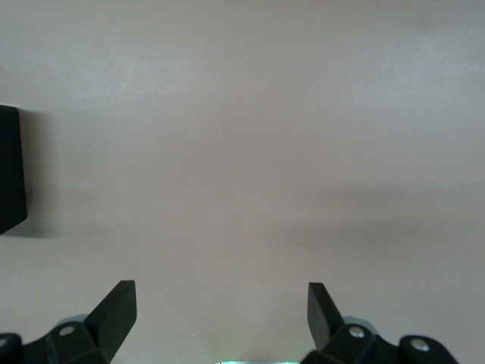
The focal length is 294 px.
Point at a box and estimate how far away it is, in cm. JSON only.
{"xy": [8, 171], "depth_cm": 50.9}
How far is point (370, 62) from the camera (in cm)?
52.5
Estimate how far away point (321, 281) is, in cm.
61.5
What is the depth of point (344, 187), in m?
0.573
